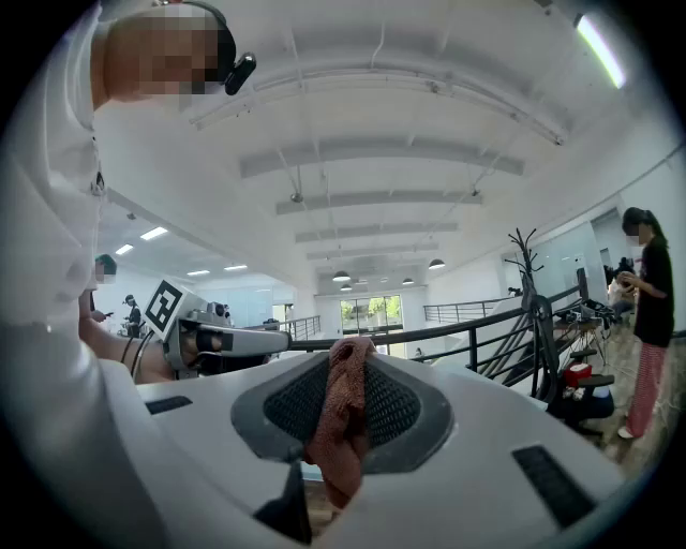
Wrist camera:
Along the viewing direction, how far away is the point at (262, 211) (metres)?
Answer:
~3.29m
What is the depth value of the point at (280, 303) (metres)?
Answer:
~5.82m
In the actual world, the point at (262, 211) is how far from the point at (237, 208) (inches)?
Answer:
~34in
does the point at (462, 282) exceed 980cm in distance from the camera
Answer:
No
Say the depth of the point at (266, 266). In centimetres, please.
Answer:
~354cm
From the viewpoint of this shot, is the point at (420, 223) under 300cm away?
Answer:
No
